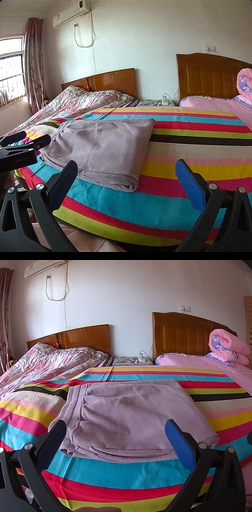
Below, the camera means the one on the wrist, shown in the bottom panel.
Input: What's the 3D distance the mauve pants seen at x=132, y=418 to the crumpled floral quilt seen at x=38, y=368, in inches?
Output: 59.4in
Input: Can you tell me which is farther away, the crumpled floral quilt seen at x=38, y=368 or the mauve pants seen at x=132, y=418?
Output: the crumpled floral quilt
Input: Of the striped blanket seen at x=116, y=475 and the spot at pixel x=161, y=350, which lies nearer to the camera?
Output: the striped blanket seen at x=116, y=475
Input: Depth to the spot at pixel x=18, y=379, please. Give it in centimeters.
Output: 91.8cm
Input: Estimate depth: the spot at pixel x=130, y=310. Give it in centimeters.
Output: 142.7cm
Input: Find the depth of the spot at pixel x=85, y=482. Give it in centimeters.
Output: 14.2cm
